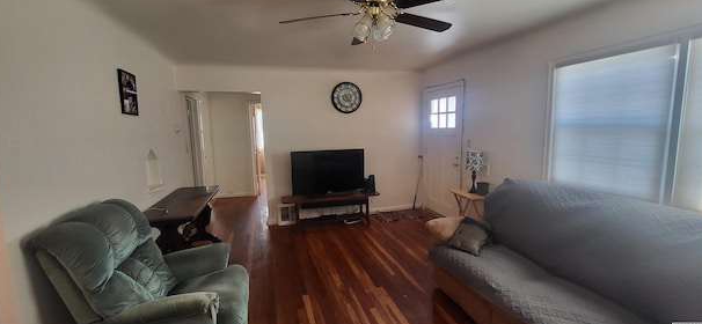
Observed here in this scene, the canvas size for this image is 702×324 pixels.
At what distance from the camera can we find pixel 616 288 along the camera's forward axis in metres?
1.59

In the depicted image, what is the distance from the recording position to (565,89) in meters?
2.51

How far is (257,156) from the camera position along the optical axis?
616 centimetres

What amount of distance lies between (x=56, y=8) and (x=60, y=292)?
1539 mm

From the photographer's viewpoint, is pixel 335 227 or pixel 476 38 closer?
pixel 476 38

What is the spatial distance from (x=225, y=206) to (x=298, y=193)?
2.02 meters

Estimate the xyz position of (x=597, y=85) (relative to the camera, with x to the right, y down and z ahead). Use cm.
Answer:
(198, -62, 228)

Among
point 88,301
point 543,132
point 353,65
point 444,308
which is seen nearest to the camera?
point 88,301

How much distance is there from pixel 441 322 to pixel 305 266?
1390 millimetres

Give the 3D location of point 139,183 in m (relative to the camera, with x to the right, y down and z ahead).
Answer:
(-1.86, 0.19, 2.38)

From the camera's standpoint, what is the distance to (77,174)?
1.61 m

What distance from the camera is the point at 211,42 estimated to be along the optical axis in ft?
8.89

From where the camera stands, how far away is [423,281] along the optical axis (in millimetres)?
2515

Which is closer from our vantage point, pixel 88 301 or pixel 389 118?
pixel 88 301

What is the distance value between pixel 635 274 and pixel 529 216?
668 mm

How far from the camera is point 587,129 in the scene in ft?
7.74

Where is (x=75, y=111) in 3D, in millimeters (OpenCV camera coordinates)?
(-1669, -306, 1629)

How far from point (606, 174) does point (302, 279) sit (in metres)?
2.70

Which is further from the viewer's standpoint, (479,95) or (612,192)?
(479,95)

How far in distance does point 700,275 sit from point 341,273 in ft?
7.39

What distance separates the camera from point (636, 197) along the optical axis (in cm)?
208

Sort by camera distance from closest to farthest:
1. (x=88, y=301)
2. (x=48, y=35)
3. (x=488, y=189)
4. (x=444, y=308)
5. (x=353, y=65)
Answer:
(x=88, y=301) < (x=48, y=35) < (x=444, y=308) < (x=488, y=189) < (x=353, y=65)

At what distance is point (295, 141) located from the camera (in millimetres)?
4060
